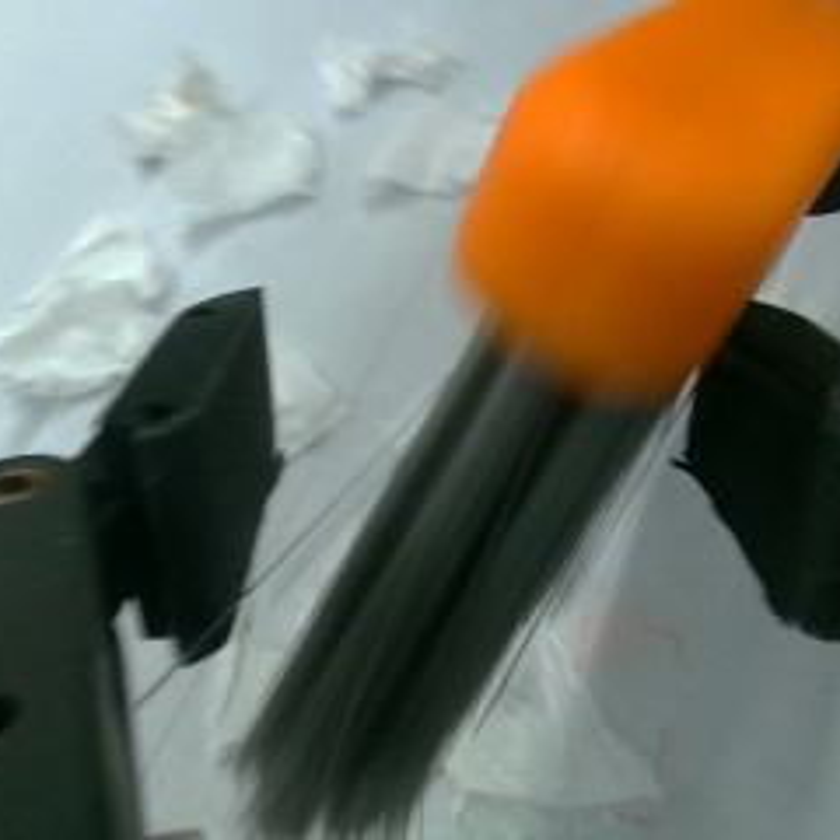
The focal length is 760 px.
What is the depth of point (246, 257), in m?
0.256
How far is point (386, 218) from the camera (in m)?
0.252
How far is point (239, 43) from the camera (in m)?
0.307
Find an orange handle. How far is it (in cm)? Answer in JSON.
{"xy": [677, 131], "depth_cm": 7.3}
